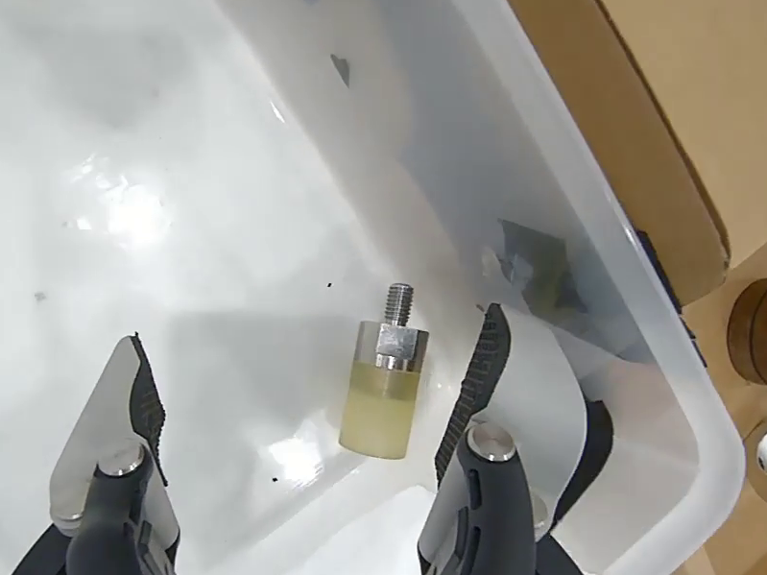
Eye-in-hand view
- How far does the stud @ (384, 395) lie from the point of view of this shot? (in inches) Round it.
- I'd say 6 in.
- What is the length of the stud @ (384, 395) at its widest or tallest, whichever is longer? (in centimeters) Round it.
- Roughly 6 cm at its longest.
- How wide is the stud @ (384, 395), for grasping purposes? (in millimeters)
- Roughly 23 mm.
